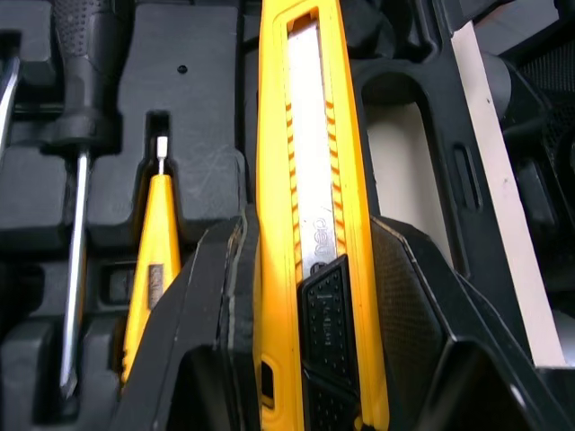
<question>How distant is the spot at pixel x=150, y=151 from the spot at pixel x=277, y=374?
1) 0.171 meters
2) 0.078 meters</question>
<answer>2</answer>
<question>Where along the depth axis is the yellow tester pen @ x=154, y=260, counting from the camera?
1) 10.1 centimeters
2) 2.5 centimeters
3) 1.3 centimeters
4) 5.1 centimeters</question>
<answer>1</answer>
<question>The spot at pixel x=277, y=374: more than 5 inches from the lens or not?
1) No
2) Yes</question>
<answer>1</answer>
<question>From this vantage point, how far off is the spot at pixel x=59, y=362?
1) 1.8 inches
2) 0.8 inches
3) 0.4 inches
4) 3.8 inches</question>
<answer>4</answer>
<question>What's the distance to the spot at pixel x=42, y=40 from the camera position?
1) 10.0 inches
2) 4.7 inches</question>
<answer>2</answer>
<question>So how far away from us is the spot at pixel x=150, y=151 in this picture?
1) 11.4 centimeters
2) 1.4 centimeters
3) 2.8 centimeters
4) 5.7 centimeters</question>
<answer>1</answer>
